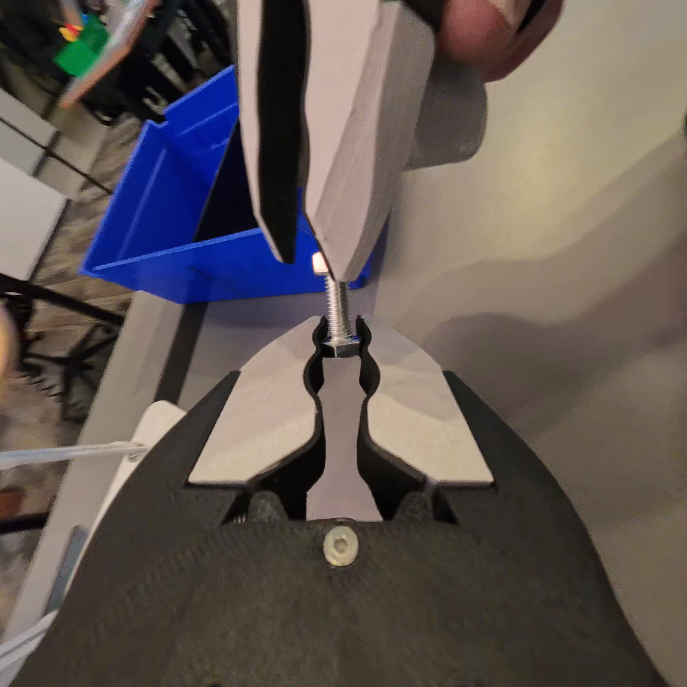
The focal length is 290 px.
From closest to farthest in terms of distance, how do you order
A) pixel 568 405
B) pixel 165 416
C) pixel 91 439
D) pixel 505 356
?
pixel 568 405, pixel 505 356, pixel 165 416, pixel 91 439

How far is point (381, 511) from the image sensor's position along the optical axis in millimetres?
188

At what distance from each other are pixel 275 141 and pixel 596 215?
20.6cm

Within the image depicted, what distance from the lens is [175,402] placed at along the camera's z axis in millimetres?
322

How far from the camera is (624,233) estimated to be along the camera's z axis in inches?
6.96

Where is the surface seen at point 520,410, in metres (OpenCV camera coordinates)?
(0.105, 0.040, 0.172)

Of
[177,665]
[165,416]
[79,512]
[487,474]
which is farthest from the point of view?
[79,512]

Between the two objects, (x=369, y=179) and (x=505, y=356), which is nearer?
(x=369, y=179)

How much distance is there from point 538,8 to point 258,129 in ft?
0.26

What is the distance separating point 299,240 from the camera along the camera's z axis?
18.2cm

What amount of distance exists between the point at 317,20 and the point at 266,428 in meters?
0.09

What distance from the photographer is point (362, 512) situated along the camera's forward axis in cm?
19.4

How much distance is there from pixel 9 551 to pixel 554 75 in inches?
118.25

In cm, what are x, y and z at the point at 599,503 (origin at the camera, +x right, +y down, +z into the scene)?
(12.7, 7.9, 14.4)

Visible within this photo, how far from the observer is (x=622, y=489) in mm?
142

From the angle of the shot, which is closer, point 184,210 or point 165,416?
point 165,416

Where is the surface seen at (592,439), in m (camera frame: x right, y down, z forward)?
(0.131, 0.051, 0.153)

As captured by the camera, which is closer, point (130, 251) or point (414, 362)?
point (414, 362)

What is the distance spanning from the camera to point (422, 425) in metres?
0.07

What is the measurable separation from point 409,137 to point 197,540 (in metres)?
0.09

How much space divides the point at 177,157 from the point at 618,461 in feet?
1.71

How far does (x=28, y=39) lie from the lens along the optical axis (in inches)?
67.72

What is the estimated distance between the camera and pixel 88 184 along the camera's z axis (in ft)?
11.73
